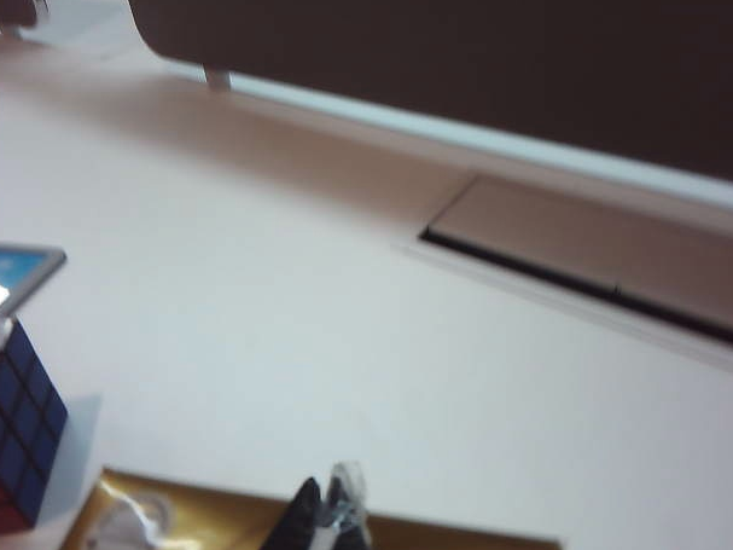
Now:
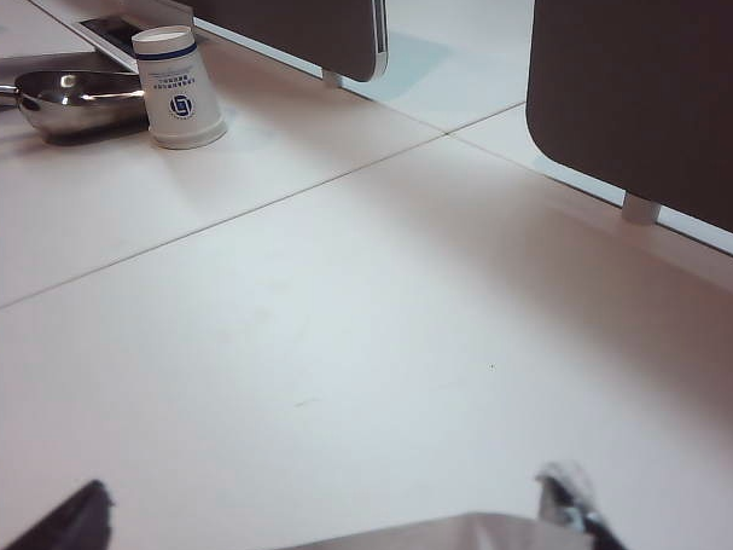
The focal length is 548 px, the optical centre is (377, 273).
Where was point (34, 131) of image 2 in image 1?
out of view
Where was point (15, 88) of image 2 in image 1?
out of view
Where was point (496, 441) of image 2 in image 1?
[80, 192]
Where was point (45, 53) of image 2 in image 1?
out of view
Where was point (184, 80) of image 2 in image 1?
out of view
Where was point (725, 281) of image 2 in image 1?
[256, 109]
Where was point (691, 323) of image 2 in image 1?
[225, 129]
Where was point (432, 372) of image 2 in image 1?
[48, 173]
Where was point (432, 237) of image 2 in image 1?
[70, 114]
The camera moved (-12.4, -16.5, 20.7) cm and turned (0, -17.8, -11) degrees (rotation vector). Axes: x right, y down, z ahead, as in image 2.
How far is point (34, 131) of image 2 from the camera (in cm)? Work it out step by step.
In image 1: out of view, so can't triangulate
Depth ~ 60.0 cm
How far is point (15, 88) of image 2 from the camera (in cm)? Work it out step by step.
In image 1: out of view, so can't triangulate
Depth ~ 54.0 cm
